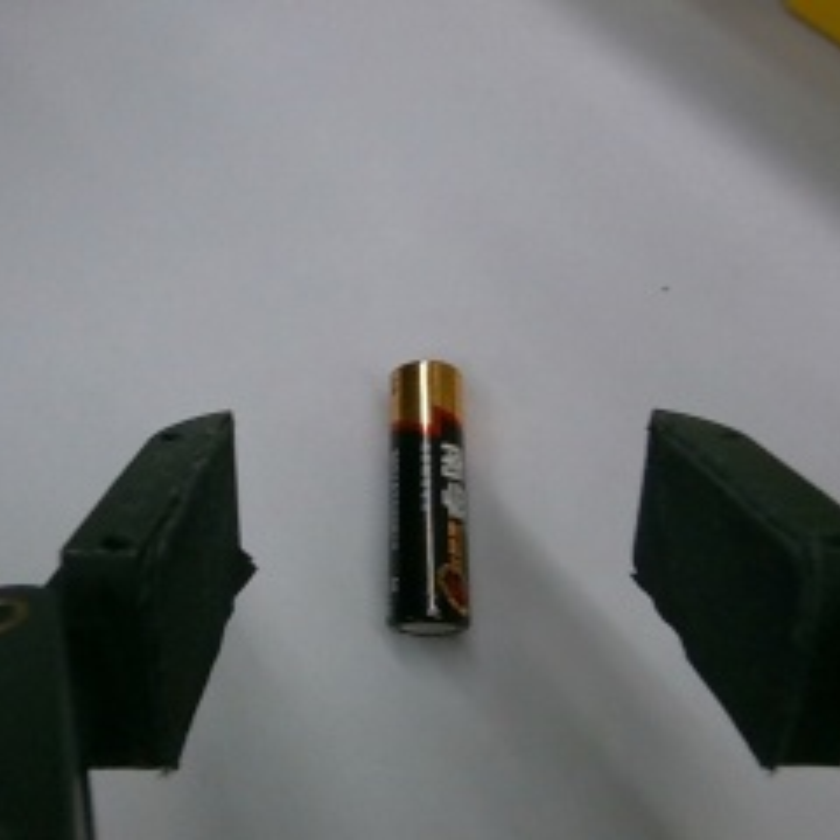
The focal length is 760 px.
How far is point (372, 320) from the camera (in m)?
0.162
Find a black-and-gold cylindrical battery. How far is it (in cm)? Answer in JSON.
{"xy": [425, 561], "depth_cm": 12.7}
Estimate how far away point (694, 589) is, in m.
0.086
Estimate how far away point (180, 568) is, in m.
0.074
